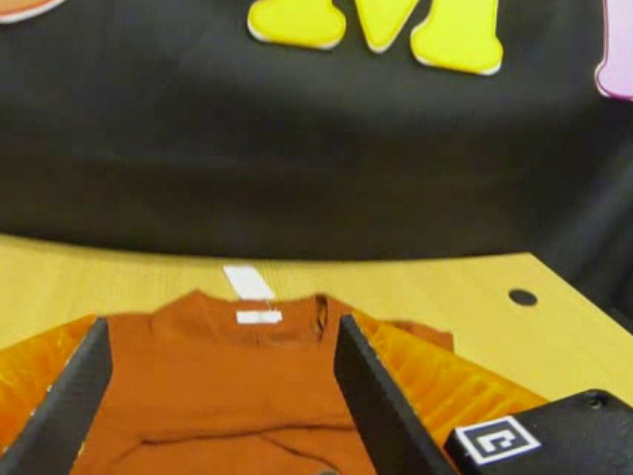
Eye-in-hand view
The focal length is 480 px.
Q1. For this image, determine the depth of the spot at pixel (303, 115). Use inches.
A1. 21.3 inches

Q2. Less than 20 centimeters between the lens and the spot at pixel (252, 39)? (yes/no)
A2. no

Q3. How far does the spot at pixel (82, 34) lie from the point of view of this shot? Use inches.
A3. 16.5 inches

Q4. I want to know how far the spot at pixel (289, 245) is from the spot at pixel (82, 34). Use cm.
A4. 42.4 centimeters

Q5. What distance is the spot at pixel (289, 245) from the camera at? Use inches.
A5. 26.9 inches

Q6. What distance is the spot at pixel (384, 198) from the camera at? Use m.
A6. 0.664 meters

